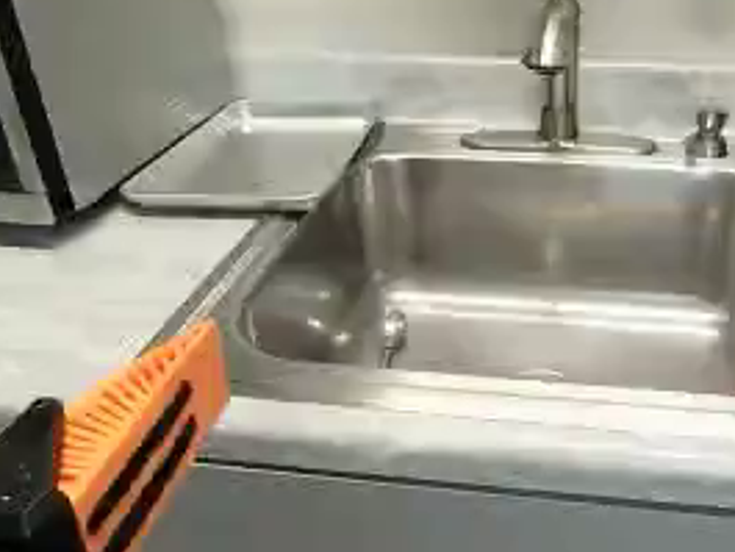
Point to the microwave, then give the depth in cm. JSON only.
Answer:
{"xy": [95, 34], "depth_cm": 70.4}

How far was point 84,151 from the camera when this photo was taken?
716 mm

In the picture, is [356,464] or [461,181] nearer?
[356,464]

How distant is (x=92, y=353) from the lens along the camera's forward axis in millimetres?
578

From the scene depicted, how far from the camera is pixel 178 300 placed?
627 millimetres

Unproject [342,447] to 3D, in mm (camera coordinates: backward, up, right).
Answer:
(-480, -115, -14)

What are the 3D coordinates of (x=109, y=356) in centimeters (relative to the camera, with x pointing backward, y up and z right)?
(-57.2, -5.9, -19.7)

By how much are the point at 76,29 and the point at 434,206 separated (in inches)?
17.56

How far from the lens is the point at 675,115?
0.85m

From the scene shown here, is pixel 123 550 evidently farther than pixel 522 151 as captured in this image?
No

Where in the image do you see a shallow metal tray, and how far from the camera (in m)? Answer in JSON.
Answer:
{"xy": [248, 159], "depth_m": 0.860}

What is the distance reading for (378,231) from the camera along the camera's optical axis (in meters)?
0.87

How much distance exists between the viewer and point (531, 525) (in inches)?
18.69

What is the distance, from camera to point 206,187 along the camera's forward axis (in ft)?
2.57

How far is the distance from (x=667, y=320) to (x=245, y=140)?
610 millimetres

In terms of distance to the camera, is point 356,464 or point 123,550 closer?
point 123,550

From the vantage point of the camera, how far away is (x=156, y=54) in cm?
81.0

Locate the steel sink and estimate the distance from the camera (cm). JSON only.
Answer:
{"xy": [564, 256], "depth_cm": 85.1}

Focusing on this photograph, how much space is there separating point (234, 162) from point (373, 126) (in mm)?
191

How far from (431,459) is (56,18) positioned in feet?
1.74
